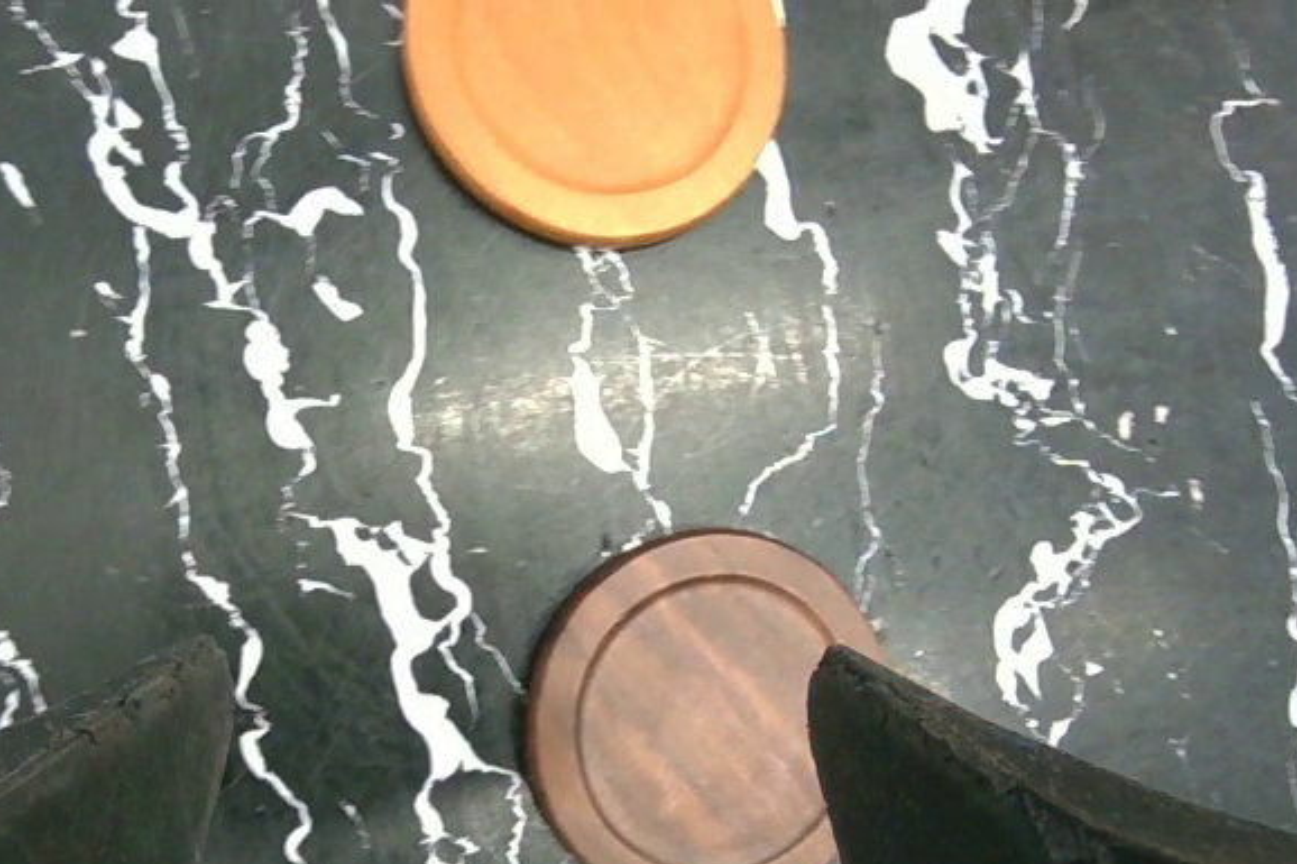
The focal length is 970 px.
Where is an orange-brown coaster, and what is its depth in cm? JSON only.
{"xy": [600, 102], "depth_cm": 21.9}
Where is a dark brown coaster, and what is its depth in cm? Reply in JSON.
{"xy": [698, 627], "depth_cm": 22.4}
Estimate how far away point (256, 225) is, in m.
0.211
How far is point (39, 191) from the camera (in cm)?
20.2
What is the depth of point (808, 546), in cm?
23.6
